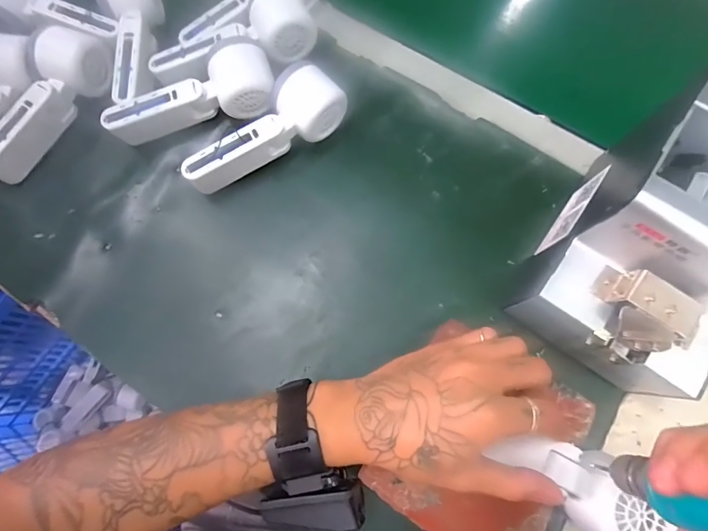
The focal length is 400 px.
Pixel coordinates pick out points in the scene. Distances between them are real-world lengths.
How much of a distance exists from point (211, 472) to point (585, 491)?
0.827 feet

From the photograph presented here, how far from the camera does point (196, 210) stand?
385 mm

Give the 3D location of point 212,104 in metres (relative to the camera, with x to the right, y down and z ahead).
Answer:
(-0.138, -0.157, 0.386)

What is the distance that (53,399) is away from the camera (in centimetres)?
89.5

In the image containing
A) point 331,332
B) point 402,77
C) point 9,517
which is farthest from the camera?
point 402,77

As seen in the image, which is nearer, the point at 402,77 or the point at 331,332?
the point at 331,332

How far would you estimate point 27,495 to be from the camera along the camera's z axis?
0.249 m

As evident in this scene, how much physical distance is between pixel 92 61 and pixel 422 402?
17.19 inches

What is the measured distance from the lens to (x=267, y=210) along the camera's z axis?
15.43 inches

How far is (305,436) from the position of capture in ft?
0.848

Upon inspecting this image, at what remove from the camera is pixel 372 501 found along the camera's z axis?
0.329 meters

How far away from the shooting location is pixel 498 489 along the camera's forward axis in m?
0.255

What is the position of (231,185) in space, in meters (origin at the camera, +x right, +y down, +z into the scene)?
(-0.122, -0.080, 0.395)

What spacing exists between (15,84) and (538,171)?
0.510 meters

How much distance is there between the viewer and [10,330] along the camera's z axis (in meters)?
0.713

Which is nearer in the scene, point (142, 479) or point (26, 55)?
point (142, 479)

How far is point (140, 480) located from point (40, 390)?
85.9 centimetres

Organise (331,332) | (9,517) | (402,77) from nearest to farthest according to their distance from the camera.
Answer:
(9,517), (331,332), (402,77)

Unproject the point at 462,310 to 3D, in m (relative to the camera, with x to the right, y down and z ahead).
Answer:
(0.099, 0.041, 0.363)

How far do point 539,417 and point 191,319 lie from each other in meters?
0.287

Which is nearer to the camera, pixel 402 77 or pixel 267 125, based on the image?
pixel 267 125

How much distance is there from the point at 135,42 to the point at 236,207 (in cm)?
19.1

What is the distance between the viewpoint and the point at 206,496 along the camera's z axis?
0.868 ft
